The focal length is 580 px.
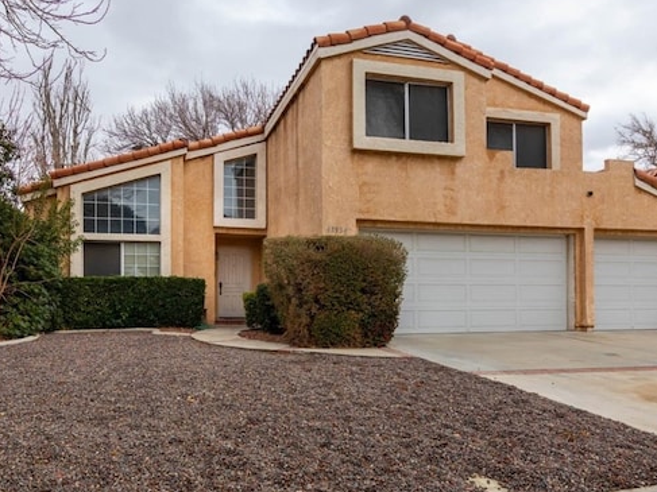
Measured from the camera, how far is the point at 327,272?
9.51 meters

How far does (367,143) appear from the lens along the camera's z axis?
11.3m

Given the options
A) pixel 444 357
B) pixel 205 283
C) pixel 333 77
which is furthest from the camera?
pixel 205 283

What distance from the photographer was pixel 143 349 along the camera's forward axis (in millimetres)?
8902

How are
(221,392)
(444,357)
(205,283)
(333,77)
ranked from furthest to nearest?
(205,283) > (333,77) > (444,357) > (221,392)

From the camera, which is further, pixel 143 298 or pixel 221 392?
pixel 143 298

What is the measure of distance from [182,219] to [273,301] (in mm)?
4907

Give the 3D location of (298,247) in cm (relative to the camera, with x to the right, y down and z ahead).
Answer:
(-49, 2, 961)

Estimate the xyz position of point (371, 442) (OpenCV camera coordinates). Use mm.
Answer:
(324, 1477, 4410)

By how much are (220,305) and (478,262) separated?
7.28m

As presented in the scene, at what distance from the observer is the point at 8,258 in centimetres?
1084

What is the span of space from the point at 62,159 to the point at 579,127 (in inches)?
737

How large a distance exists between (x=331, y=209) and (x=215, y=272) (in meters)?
5.10

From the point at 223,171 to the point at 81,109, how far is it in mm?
11057

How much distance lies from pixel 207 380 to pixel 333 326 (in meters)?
3.51

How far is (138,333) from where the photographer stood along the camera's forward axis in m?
11.7

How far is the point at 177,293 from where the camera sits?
1312 cm

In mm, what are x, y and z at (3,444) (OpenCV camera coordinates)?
(-2294, 1398, 4162)

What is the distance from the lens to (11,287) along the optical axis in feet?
35.6

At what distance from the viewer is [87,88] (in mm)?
22987

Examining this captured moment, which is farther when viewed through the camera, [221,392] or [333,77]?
[333,77]

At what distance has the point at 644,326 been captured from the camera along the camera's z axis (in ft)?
45.3
